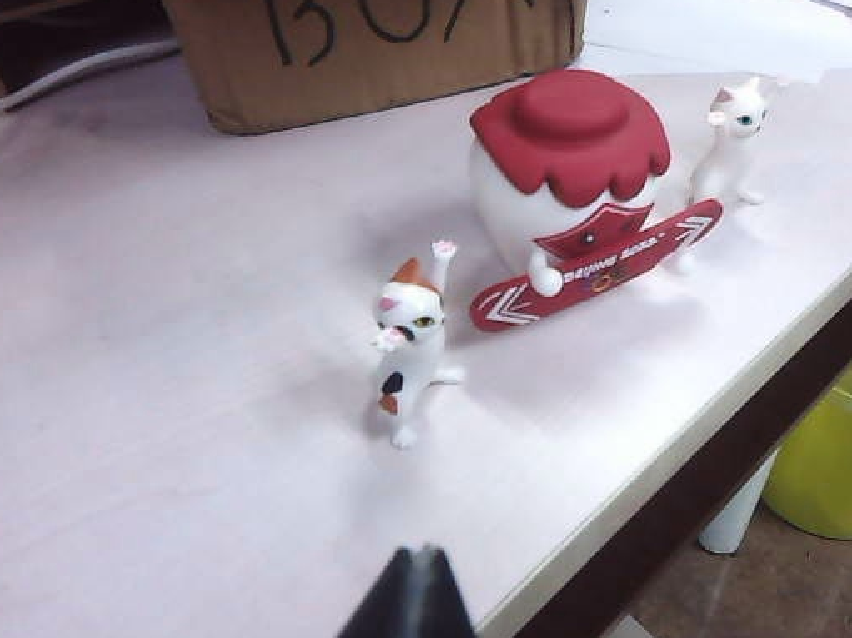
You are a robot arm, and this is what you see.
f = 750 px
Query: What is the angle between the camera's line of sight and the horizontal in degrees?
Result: 46 deg
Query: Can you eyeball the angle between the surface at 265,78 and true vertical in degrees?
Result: 3 deg
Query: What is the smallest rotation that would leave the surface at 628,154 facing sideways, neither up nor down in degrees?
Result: 60 deg
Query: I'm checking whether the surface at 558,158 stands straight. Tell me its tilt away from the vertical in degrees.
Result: 67 deg
